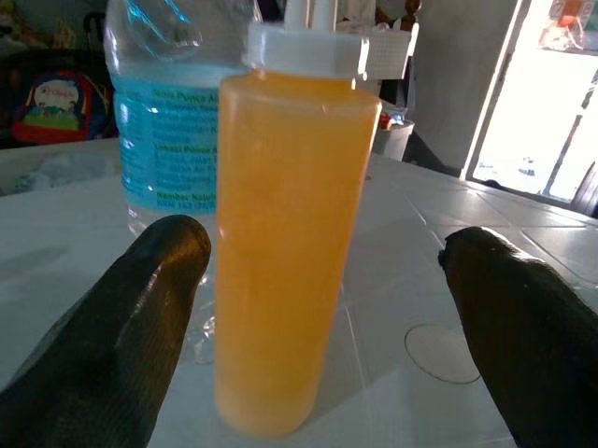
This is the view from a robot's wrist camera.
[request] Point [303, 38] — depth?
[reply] 99 mm.
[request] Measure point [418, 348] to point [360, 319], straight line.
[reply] 38 mm.
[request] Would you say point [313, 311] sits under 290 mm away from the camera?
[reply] Yes.
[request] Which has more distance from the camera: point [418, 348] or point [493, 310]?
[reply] Point [418, 348].
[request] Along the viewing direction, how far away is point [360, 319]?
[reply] 236 mm.
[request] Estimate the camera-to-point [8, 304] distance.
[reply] 211 mm.
